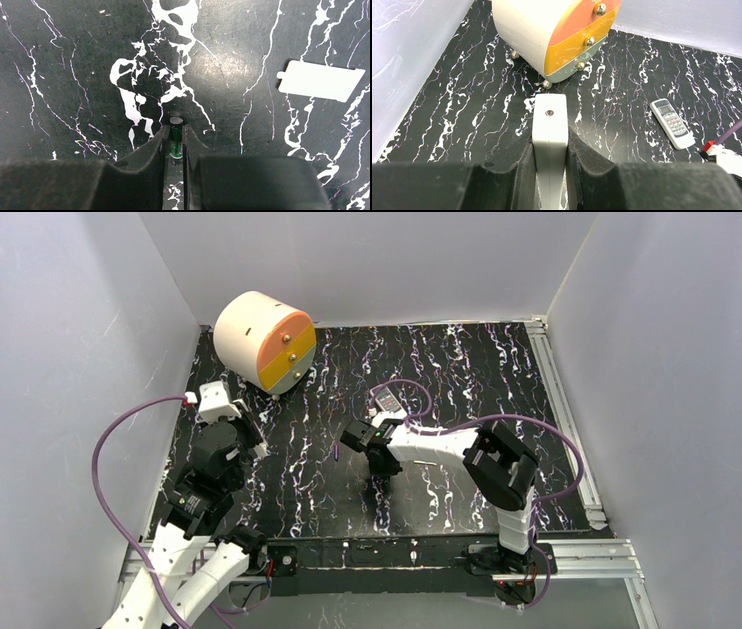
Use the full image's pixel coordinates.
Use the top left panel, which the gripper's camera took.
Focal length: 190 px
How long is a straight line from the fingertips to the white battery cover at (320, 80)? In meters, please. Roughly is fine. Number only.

0.12

